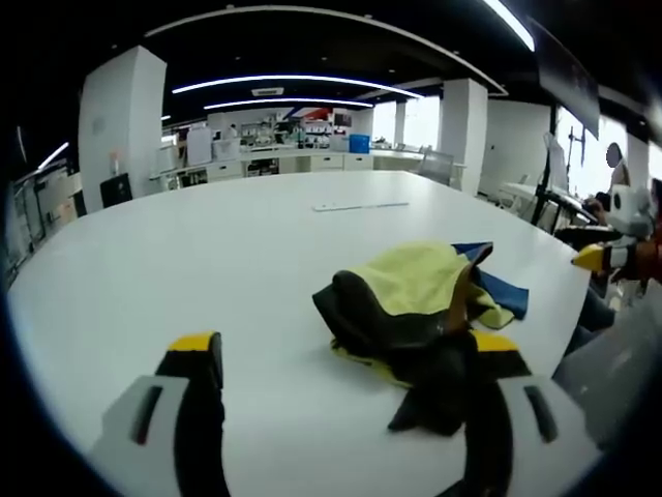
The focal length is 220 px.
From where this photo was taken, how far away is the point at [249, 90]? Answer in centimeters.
~483.6 cm
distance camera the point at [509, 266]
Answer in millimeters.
~341 mm
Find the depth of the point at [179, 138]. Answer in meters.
~3.991 m
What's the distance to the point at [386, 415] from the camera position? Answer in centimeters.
~13.7 cm
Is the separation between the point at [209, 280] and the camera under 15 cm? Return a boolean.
False
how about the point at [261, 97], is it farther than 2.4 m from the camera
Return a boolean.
True
